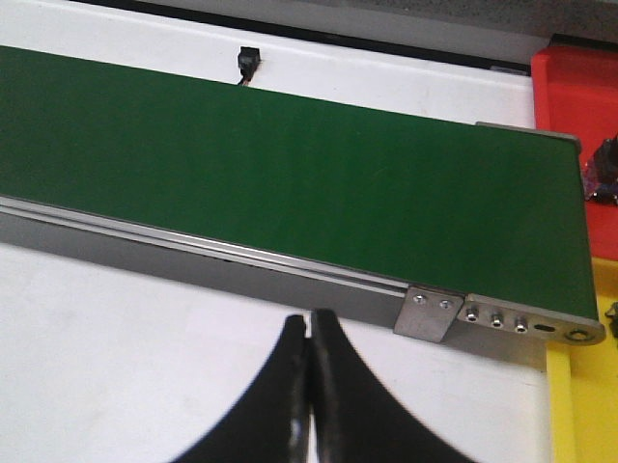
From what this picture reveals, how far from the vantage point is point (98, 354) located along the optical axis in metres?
0.333

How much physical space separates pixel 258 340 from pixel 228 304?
3.7cm

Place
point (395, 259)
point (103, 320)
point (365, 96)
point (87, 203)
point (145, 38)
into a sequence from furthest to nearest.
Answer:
point (145, 38), point (365, 96), point (103, 320), point (87, 203), point (395, 259)

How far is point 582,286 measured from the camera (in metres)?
0.288

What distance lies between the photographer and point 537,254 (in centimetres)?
30.2

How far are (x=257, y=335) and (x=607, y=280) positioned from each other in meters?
0.260

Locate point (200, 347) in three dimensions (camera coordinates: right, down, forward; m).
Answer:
(-0.074, 0.090, 0.336)

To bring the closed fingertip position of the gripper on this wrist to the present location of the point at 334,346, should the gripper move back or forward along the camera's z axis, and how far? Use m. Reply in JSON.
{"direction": "back", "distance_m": 0.023}

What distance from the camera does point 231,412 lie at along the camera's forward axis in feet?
0.241

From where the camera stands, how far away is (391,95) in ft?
1.625

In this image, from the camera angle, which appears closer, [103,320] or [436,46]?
[103,320]

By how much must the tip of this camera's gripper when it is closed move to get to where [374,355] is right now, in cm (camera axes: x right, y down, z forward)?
(4.4, 6.3, 21.7)

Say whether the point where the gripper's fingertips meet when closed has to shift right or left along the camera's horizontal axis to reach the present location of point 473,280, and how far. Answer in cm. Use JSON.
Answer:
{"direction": "right", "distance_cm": 9.9}

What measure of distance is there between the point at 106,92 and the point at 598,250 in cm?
39.8

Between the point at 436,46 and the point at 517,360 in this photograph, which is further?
the point at 436,46

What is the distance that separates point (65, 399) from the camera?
315 mm

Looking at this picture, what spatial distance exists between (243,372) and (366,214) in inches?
5.37

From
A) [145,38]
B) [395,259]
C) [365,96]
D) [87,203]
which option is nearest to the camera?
[395,259]

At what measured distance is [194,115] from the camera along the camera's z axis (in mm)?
372

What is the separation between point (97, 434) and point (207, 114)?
0.235 m

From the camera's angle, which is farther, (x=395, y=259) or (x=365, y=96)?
(x=365, y=96)

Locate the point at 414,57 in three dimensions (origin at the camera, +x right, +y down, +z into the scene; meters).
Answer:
(0.121, -0.182, 0.534)

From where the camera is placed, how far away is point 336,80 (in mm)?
508

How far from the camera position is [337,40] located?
1.790 ft

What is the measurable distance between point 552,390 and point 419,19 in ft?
1.241

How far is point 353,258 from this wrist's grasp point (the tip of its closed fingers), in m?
0.185

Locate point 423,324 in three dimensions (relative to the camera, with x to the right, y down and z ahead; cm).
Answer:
(7.9, 7.0, 32.0)
